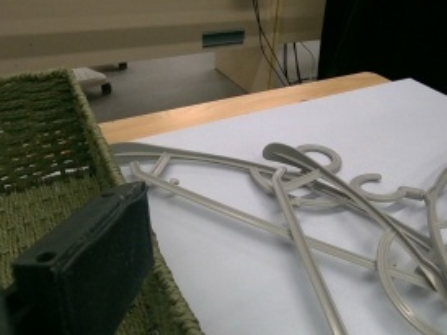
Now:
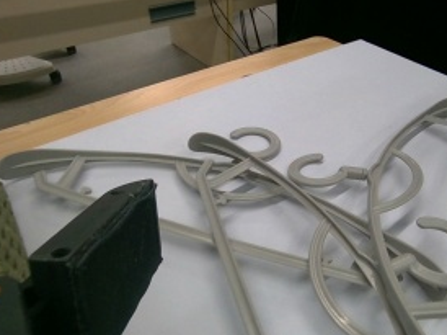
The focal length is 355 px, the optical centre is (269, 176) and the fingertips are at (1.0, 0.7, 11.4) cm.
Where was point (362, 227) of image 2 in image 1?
[421, 240]
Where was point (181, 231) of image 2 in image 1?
[263, 225]
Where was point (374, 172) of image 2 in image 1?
[431, 194]
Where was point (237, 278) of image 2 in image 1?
[314, 269]
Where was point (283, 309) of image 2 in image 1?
[349, 302]
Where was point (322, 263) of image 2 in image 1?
[388, 265]
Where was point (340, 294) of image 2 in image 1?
[403, 295]
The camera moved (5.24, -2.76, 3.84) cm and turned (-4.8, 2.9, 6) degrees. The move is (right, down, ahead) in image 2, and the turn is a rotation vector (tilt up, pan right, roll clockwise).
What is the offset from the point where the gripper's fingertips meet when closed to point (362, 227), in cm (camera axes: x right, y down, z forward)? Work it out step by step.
In image 1: (421, 240)
Lens distortion: small
Without the rotation = (421, 240) rotated by (4.8, -2.9, -6) degrees = (403, 194)
Parallax in x = 403 − 362 = 41 px
Pixels from centre = 403 − 269 = 134 px
Depth = (focal length × move right − pixels from centre × move ahead) / parallax = (355 × 5.24 − 134 × 3.84) / 41 = (1860.2 − 514.56) / 41 = 1345.64 / 41 = 32.8 cm
Right of the camera = (x − centre x) × depth / focal length = (362 − 269) × 32.8 / 355 = 8.6 cm
Down from the camera = (y − centre y) × depth / focal length = (227 − 176) × 32.8 / 355 = 4.7 cm
From the fingertips = (right, down, depth) − fingertips = (8.6, 4.7, 32.8) − (1.0, 0.7, 11.4) = (7.6, 4.0, 21.4) cm
Is that point where the fingertips would close? no
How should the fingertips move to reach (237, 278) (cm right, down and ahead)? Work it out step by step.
In image 1: (314, 269)
Lens distortion: small
Without the rotation = (314, 269) rotated by (4.8, -2.9, -6) degrees = (303, 233)
Parallax in x = 303 − 237 = 66 px
Pixels from centre = 303 − 269 = 34 px
Depth = (focal length × move right − pixels from centre × move ahead) / parallax = (355 × 5.24 − 34 × 3.84) / 66 = (1860.2 − 130.56) / 66 = 1729.64 / 66 = 26.2 cm
Right of the camera = (x − centre x) × depth / focal length = (237 − 269) × 26.2 / 355 = -2.4 cm
Down from the camera = (y − centre y) × depth / focal length = (278 − 176) × 26.2 / 355 = 7.5 cm
From the fingertips = (right, down, depth) − fingertips = (-2.4, 7.5, 26.2) − (1.0, 0.7, 11.4) = (-3.4, 6.8, 14.8) cm
Is that point where the fingertips would close? no
